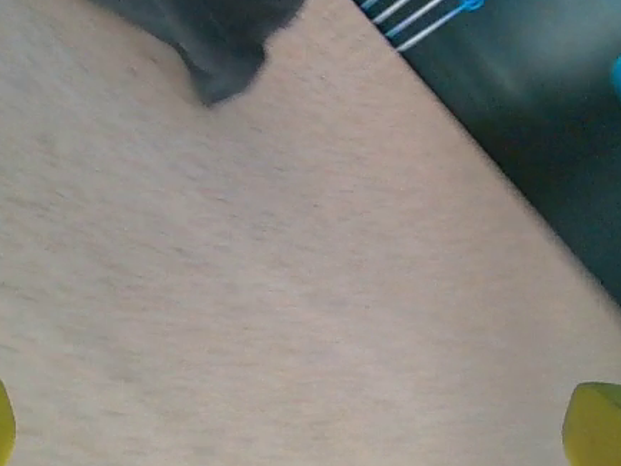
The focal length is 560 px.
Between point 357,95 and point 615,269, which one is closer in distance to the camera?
point 357,95

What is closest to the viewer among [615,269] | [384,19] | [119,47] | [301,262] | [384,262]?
[119,47]

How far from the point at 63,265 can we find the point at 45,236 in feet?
0.06

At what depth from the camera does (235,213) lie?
372 mm

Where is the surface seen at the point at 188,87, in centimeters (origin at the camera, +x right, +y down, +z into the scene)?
(-8.5, -10.0, 37.6)

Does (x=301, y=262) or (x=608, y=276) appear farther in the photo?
(x=608, y=276)

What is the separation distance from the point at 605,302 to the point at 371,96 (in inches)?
15.49

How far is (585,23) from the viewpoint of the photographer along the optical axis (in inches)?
18.32

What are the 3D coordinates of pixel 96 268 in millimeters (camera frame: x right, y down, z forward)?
(-118, 19, 302)

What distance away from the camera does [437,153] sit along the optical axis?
545 millimetres

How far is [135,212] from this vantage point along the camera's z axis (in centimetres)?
32.5

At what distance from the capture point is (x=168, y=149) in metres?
0.35

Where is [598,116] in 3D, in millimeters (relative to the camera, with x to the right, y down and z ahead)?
(264, -107, 518)

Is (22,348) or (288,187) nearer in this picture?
(22,348)

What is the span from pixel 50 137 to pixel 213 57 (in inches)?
4.93

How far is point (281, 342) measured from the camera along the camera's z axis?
36.8cm

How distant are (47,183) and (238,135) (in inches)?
5.52

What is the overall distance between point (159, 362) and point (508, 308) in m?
0.36

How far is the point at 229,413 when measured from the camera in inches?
13.01

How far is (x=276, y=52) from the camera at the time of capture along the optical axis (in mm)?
441

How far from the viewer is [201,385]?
32.3 centimetres

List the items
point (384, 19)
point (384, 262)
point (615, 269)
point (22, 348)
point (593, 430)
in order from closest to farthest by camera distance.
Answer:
point (593, 430)
point (22, 348)
point (384, 262)
point (384, 19)
point (615, 269)

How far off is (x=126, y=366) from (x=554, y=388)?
1.422 feet
